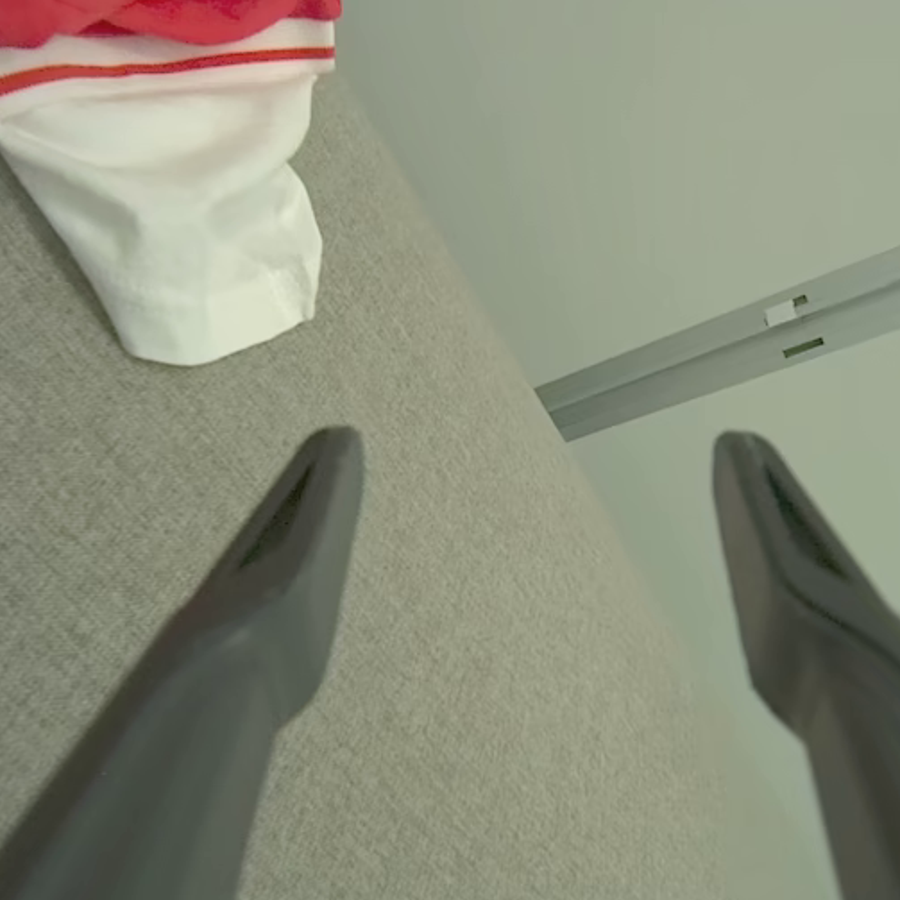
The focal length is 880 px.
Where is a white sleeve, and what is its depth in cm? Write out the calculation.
Pixel: (178, 228)
Endpoints: (146, 95), (172, 364)
Span in pixels = √((172 - 146)² + (364 - 95)²) = 270 px
Actual span ≈ 6.5 cm
Distance = focal length · actual span / span in pixels = 880 · 6.5 / 270 = 21.2 cm
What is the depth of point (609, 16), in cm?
63.3
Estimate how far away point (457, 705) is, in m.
0.289
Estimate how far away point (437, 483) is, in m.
0.327
